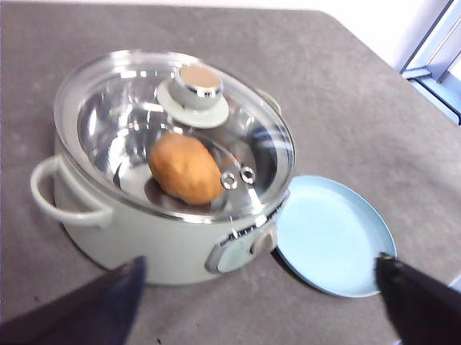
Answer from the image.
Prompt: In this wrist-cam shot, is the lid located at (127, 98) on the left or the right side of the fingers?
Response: left

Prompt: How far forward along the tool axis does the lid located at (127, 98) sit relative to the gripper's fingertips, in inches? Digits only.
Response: 12.4

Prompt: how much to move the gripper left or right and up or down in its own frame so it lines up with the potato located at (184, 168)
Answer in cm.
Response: left: 8.3; down: 4.0

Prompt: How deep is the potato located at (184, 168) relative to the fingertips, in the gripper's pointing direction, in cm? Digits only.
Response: 25.7

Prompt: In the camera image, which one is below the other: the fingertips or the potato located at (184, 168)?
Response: the fingertips

